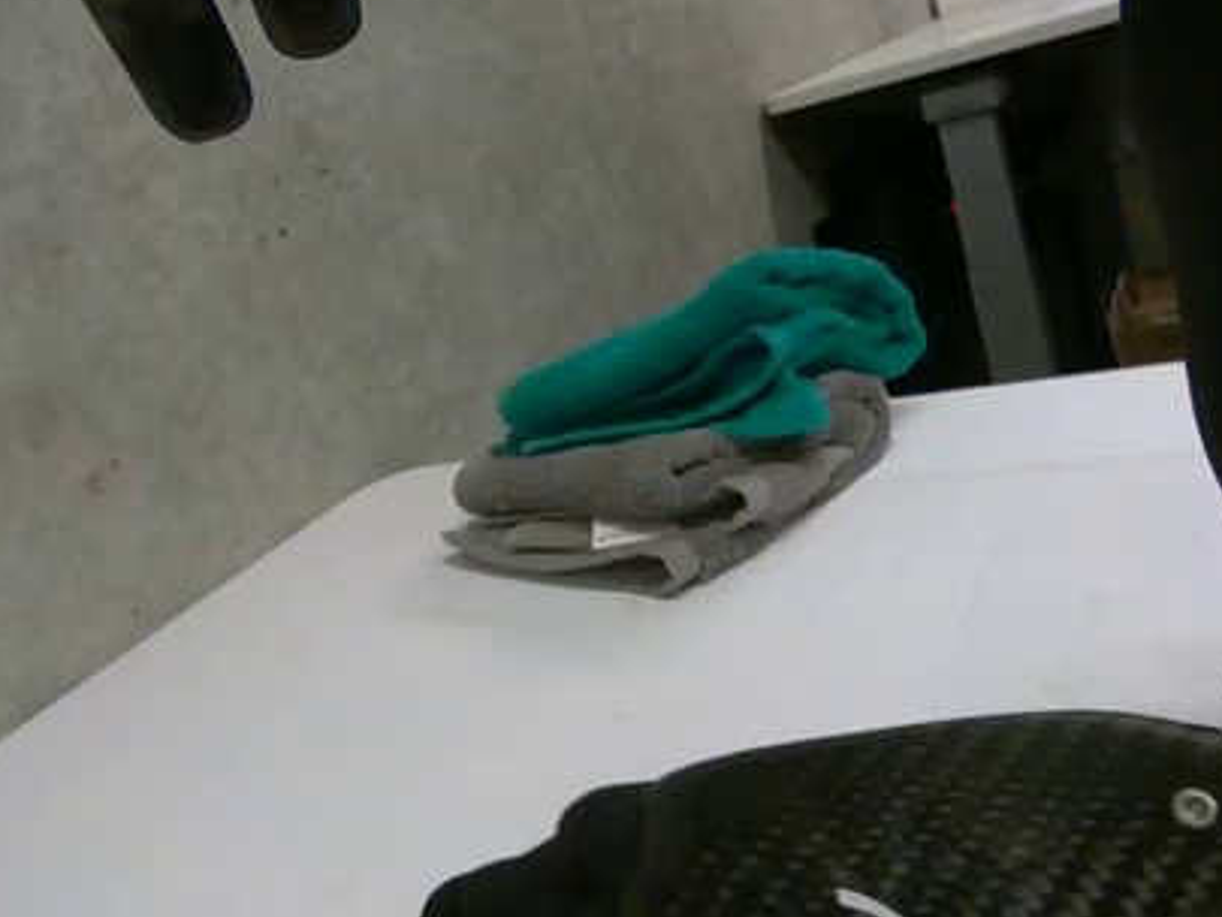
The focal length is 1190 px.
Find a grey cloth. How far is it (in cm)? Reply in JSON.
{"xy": [731, 493], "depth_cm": 58.4}
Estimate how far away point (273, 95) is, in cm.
92.6
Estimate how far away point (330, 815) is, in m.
0.484
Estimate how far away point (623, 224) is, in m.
1.367
